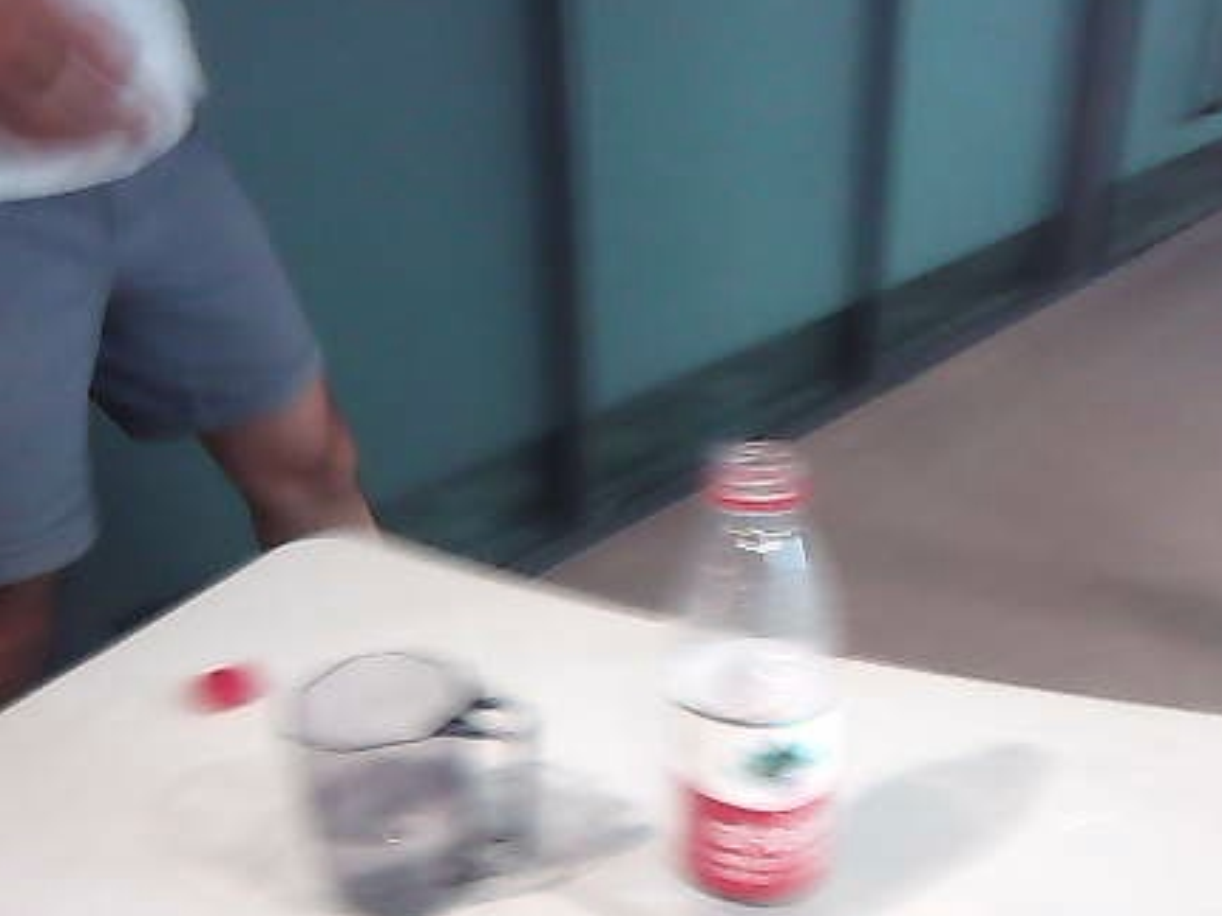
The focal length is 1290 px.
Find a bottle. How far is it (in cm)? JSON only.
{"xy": [755, 747], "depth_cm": 50.2}
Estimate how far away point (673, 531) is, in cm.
241.2
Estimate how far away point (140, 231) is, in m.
0.894
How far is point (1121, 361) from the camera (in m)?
3.123
